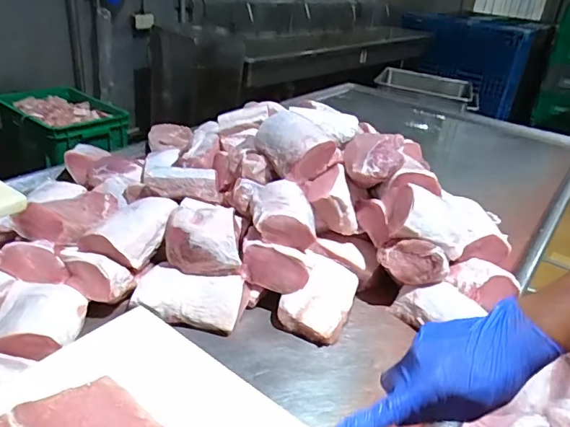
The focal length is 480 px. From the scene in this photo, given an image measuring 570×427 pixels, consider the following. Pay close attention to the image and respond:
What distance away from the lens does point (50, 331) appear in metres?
0.703

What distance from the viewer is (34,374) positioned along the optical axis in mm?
502

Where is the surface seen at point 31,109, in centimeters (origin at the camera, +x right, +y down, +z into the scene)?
(-106.0, -43.6, 199.9)

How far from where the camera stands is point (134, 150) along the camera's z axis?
1.467m

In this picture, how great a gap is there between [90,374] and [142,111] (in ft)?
7.912

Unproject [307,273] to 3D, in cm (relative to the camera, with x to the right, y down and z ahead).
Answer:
(3.9, 10.6, 84.9)

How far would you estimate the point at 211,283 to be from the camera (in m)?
0.839

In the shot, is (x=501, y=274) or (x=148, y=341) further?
(x=501, y=274)

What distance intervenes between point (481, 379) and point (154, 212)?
0.687 metres

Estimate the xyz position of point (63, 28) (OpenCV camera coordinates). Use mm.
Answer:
(-1011, -843, 2179)

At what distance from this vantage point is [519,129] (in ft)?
6.588

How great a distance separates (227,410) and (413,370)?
0.633 ft

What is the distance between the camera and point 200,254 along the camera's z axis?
837 millimetres

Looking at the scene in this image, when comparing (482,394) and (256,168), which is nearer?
(482,394)

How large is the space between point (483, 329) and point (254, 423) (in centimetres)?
23.2

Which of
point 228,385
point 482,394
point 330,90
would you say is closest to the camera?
point 482,394

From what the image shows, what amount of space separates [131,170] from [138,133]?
158.5cm

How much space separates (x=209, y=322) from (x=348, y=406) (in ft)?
0.870

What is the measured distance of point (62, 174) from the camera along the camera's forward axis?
4.039 feet

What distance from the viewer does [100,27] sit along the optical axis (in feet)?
7.471

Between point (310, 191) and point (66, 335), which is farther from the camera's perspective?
point (310, 191)

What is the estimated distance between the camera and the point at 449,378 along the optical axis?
1.274 ft

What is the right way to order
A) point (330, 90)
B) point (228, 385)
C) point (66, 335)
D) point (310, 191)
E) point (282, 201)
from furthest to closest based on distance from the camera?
point (330, 90)
point (310, 191)
point (282, 201)
point (66, 335)
point (228, 385)
